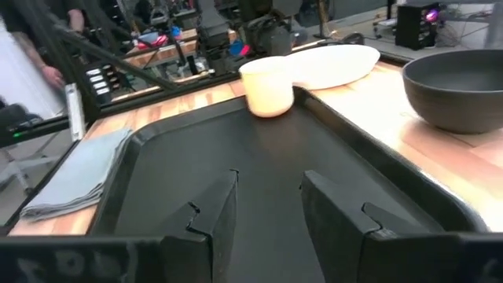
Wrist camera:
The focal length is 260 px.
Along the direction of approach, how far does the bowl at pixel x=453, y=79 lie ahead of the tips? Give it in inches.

11.0

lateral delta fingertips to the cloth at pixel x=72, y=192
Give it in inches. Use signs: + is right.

-11.6

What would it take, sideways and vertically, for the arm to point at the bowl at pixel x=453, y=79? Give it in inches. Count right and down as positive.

(11.1, -0.4)

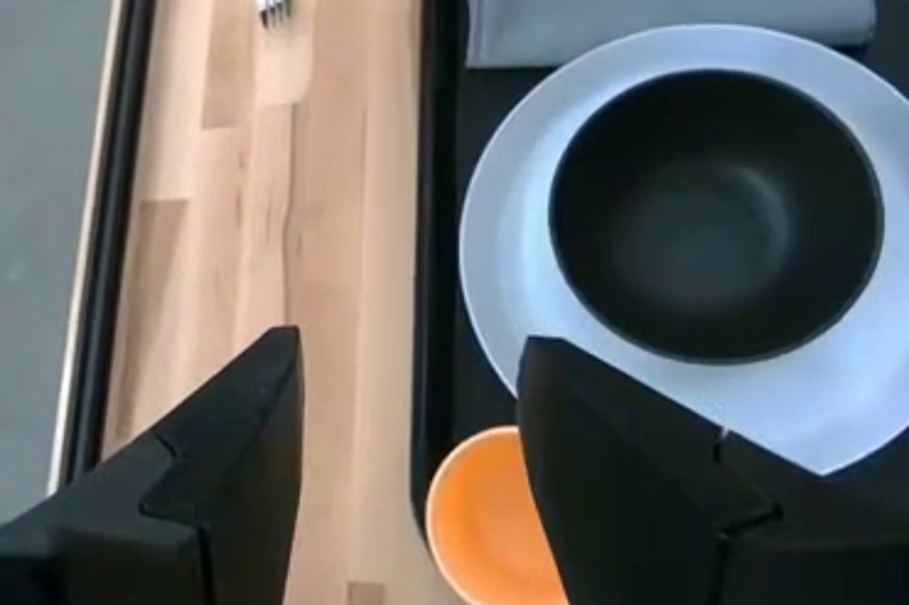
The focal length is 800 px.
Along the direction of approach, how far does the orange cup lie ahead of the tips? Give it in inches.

9.1

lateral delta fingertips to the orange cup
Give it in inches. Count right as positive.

2.4

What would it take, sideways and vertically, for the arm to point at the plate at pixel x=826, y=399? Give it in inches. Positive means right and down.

(9.8, 7.0)

